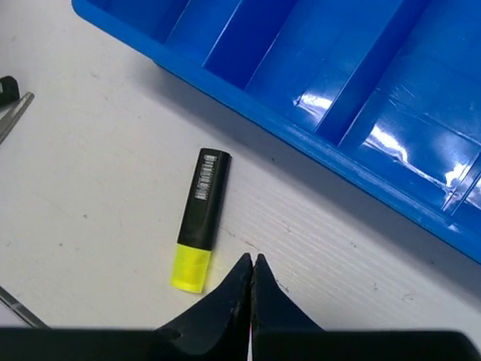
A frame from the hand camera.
Width-wise, the highlighter at pixel 199,228 comes in at 2.5 cm.
The depth of the blue tray is 24.9 cm.
The maximum extent of the highlighter at pixel 199,228 is roughly 10.3 cm.
